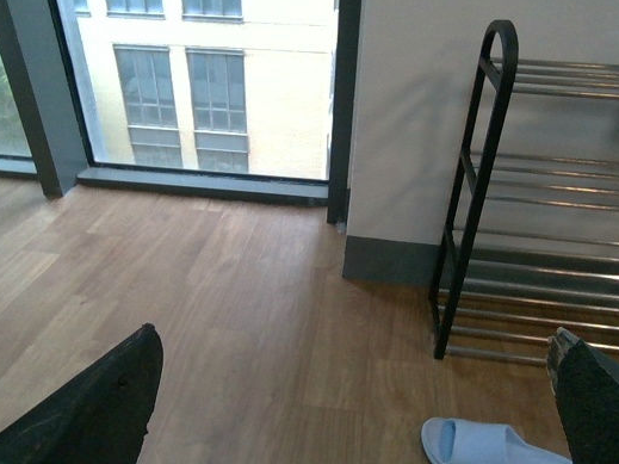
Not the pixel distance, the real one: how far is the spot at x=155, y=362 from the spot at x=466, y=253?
62.2 cm
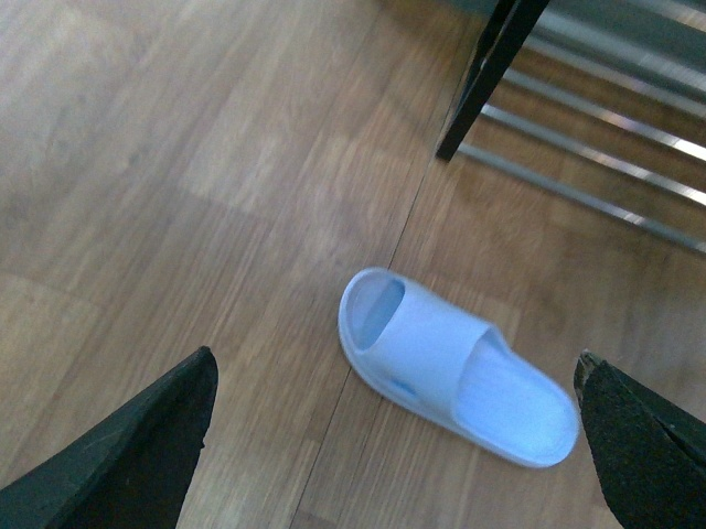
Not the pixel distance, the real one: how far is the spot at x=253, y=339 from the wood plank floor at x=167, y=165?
21.7 cm
